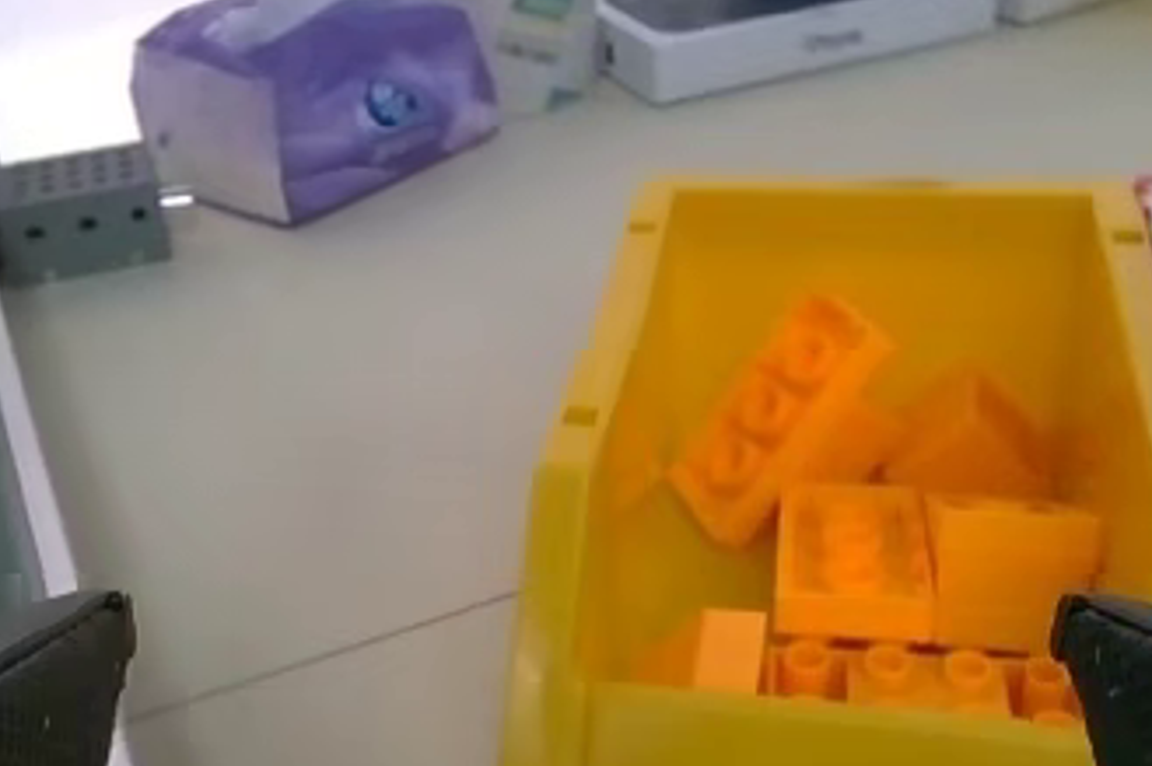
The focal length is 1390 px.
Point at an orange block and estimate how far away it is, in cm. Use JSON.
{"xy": [971, 445], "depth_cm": 33.9}
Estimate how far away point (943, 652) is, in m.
0.29
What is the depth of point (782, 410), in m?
0.34
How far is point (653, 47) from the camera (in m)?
0.62
